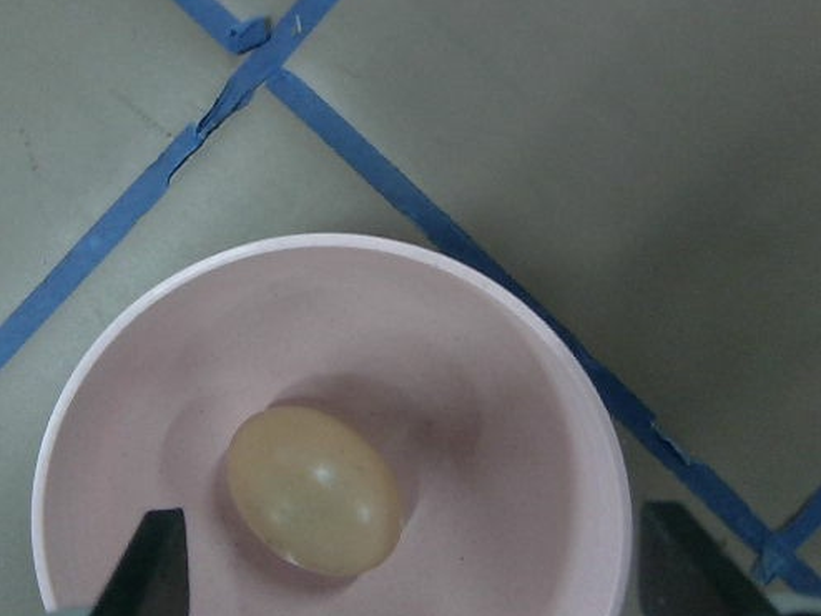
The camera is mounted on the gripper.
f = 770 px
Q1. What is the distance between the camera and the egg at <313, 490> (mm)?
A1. roughly 214 millimeters

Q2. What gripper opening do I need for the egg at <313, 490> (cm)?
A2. roughly 5.6 centimeters

